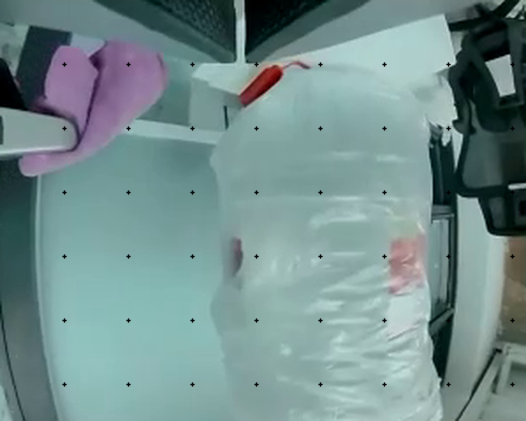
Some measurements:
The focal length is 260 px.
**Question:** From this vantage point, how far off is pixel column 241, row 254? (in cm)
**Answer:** 28.9cm

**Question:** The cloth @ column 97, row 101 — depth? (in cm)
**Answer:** 18.3cm

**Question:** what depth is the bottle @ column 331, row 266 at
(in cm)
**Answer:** 22.6cm

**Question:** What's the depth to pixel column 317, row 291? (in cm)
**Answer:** 22.7cm

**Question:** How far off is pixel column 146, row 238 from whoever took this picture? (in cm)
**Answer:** 71.7cm

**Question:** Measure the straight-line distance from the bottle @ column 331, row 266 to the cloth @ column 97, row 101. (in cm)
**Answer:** 24.2cm

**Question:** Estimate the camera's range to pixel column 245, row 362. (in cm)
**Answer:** 24.0cm

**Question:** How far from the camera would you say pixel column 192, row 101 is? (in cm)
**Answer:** 103.1cm

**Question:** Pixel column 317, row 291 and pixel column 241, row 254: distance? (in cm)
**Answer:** 9.6cm

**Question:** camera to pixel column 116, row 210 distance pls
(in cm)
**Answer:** 66.9cm

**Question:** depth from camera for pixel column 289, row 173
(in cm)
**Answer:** 24.2cm

